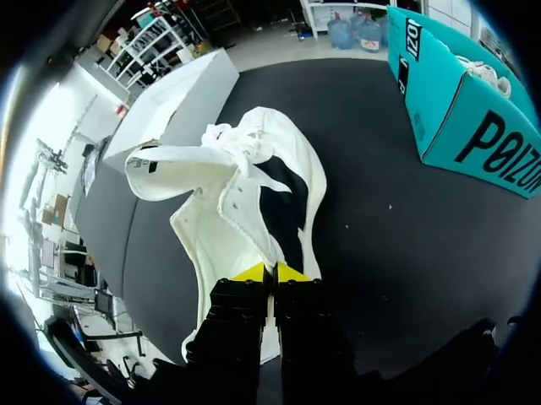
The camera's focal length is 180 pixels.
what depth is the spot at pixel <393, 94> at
The depth is 0.227 metres.
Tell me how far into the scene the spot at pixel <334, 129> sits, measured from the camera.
Approximately 0.241 metres.
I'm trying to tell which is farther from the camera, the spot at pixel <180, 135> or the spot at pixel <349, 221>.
The spot at pixel <180, 135> is more distant.
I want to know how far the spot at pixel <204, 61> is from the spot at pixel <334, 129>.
roughly 0.369 metres
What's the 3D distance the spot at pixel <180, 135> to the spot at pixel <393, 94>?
Estimated: 0.382 metres.
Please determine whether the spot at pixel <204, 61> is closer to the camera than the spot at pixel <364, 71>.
no
